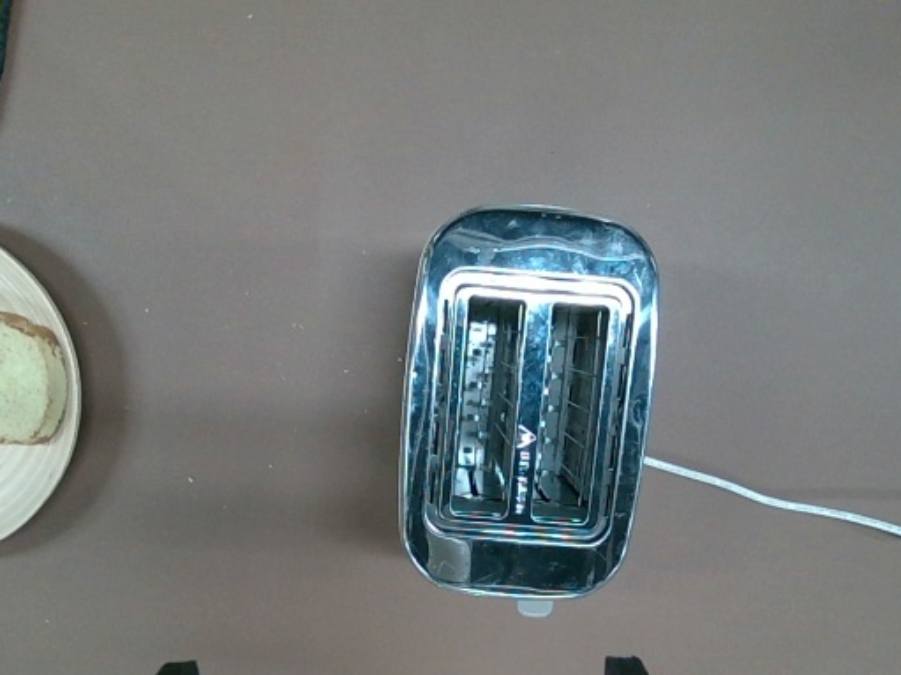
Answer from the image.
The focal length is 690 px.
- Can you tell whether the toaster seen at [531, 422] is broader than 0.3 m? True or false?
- False
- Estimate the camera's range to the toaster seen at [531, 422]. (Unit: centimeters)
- 43 cm
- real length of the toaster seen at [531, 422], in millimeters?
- 245 mm
